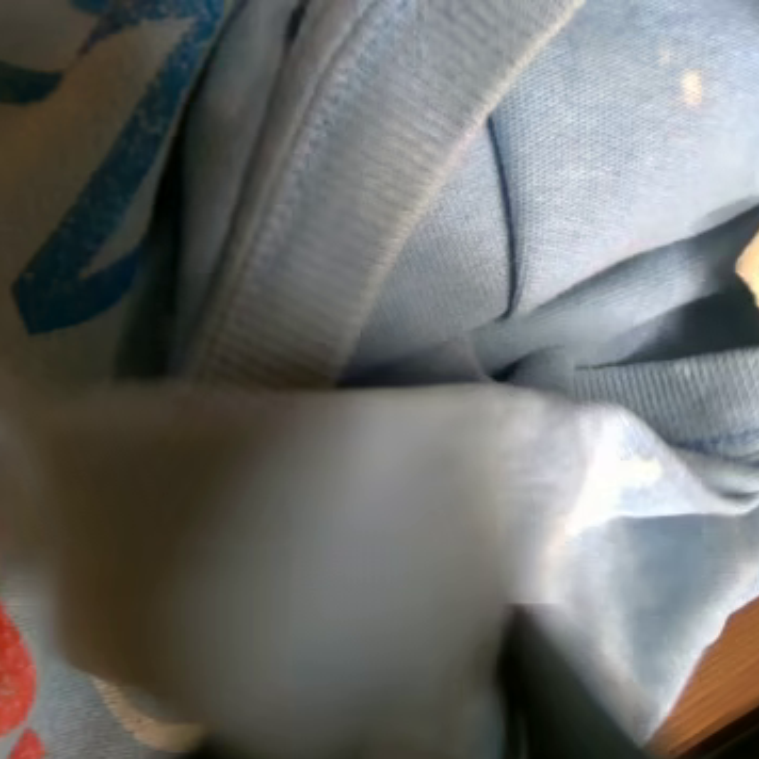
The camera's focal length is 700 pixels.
Looking at the image, how far left or right of the fingertips is the fabric @ (x=444, y=203)? Use a full sentence.
The lateral shift required before the jaws line up with the fabric @ (x=444, y=203) is 0.1 inches to the right.
How far is it, along the gripper's heading, from the fingertips to the fabric @ (x=444, y=203)? Use a full sentence.
The axial distance from the jaws to the fabric @ (x=444, y=203) is 0.8 inches.
